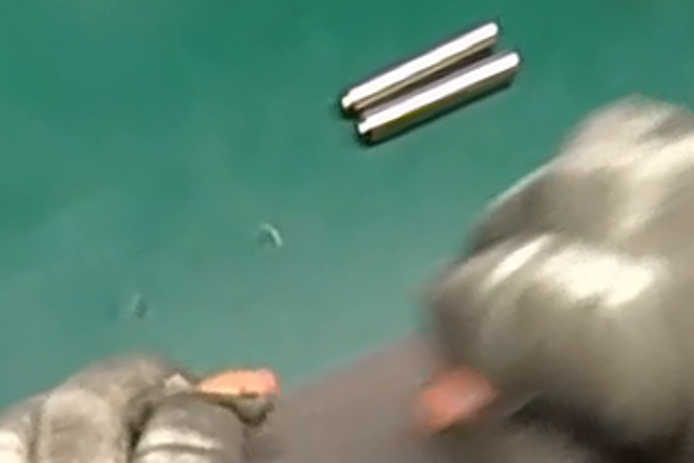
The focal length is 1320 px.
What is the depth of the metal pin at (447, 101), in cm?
35.8
